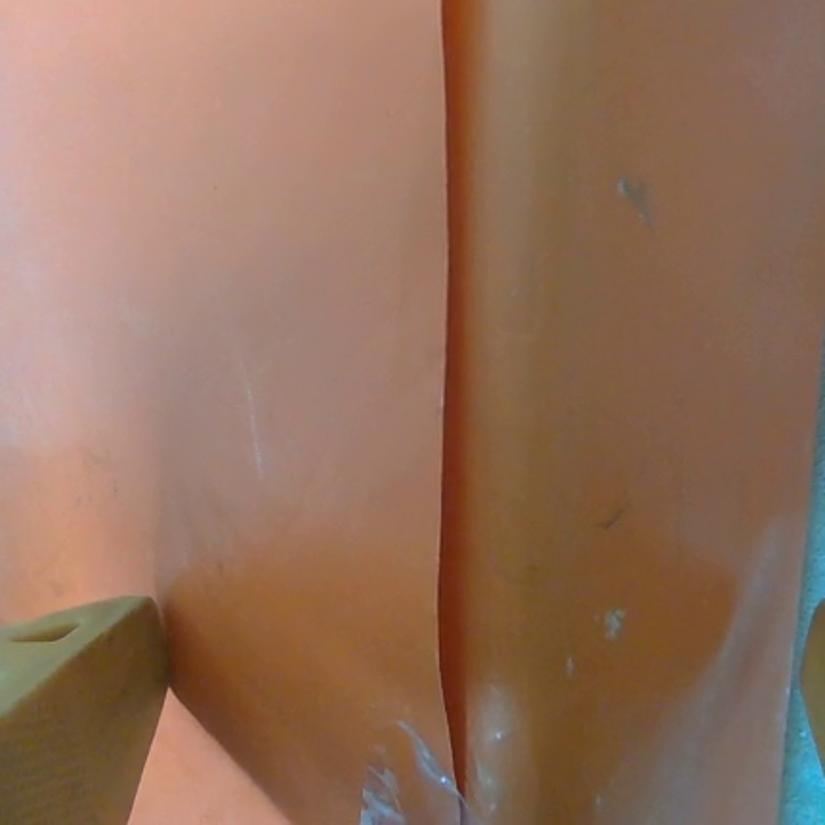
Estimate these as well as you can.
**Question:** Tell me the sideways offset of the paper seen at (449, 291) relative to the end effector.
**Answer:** 3 mm to the left, approximately.

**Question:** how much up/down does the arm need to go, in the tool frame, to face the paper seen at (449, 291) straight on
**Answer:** The paper seen at (449, 291) is 48 mm up.

